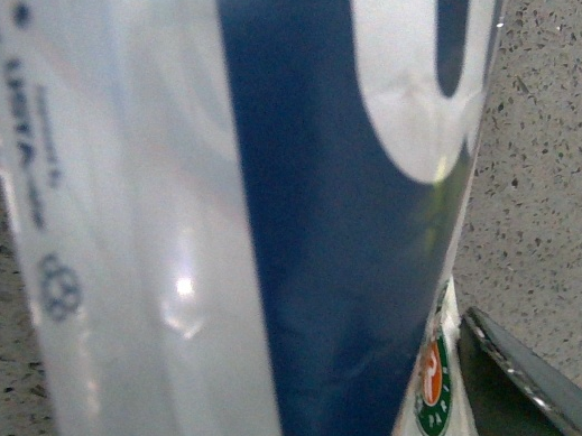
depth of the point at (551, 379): 71 millimetres.
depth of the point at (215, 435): 79 millimetres.
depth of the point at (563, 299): 161 millimetres.
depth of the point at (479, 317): 89 millimetres.
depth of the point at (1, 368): 101 millimetres.
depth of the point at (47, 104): 81 millimetres.
